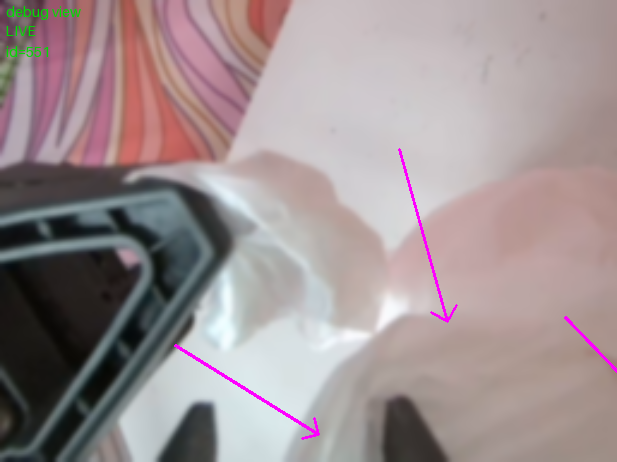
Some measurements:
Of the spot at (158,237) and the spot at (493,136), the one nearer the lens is the spot at (158,237).
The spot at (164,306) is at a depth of 89 mm.
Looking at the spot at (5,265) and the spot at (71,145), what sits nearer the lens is the spot at (5,265).
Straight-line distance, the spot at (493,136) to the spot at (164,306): 317 mm.
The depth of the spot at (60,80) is 532 mm.
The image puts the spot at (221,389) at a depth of 518 mm.
